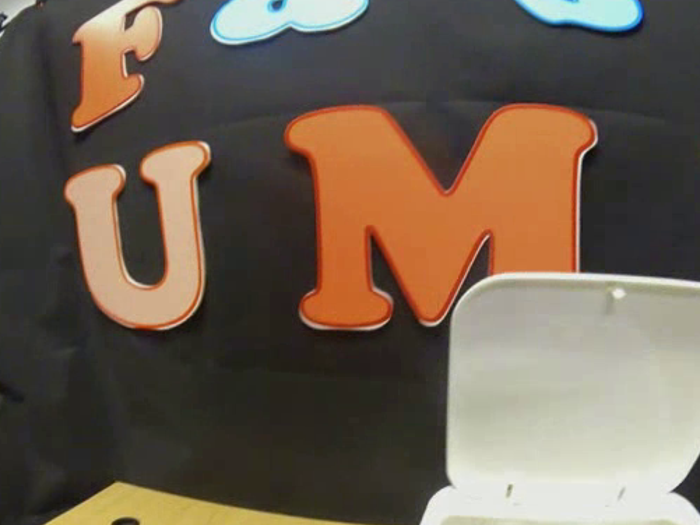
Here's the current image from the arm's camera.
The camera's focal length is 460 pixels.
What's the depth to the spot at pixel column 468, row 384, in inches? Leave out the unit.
10.5
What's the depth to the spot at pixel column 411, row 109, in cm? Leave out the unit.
50.1
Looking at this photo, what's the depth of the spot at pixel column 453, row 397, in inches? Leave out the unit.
10.6
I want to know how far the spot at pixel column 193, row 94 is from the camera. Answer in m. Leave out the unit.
0.587
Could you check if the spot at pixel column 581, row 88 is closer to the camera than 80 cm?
yes
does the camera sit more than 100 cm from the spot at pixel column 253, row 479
no
